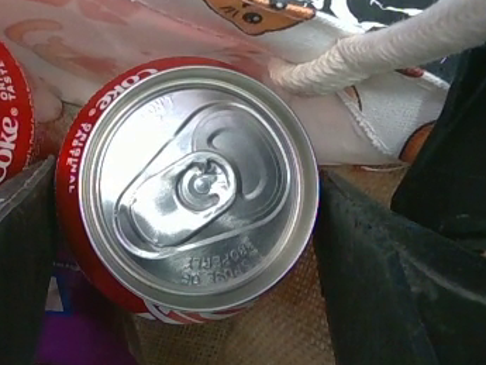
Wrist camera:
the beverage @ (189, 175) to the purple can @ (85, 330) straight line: 2.0 inches.
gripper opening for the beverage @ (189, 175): 2.3 inches.
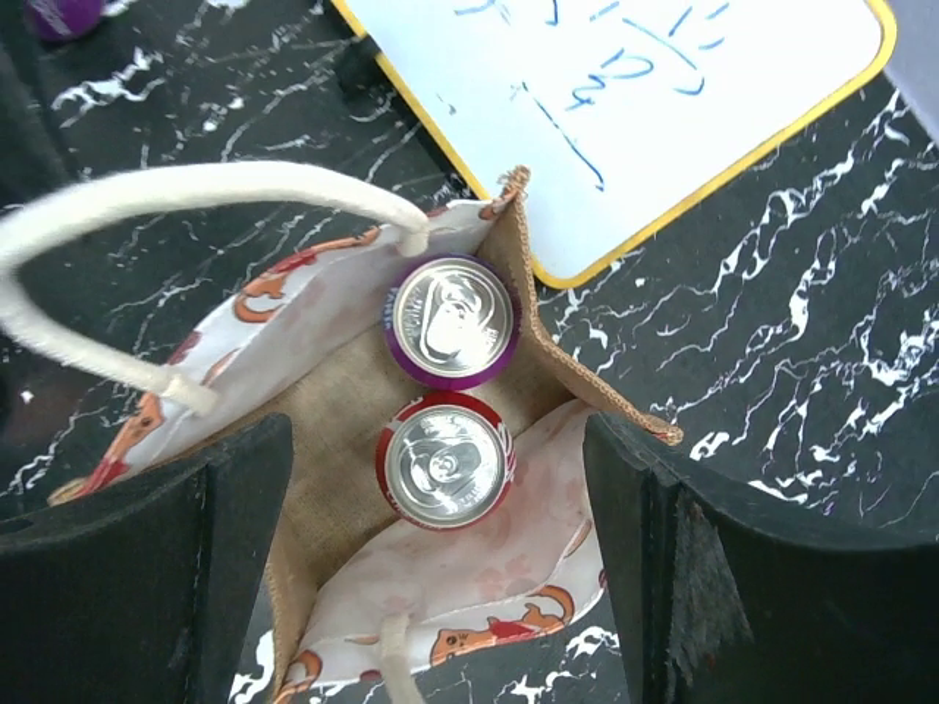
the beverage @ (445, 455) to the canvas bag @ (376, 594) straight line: 3.1 inches.
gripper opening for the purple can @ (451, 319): 2.4 inches.
